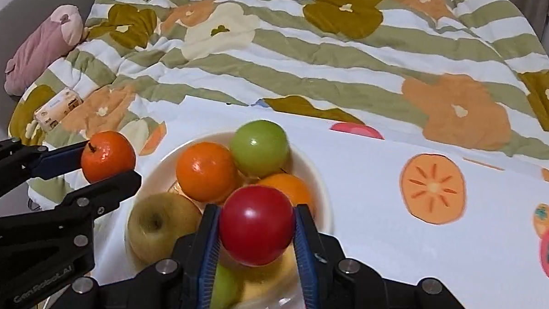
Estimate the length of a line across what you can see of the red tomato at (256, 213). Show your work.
True size ~ 3.2 cm
Endpoints: (256, 184), (256, 266)
Size in the image = 266 - 184 = 82 px
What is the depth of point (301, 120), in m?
0.352
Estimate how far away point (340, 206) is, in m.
0.262
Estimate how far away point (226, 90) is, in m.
0.686
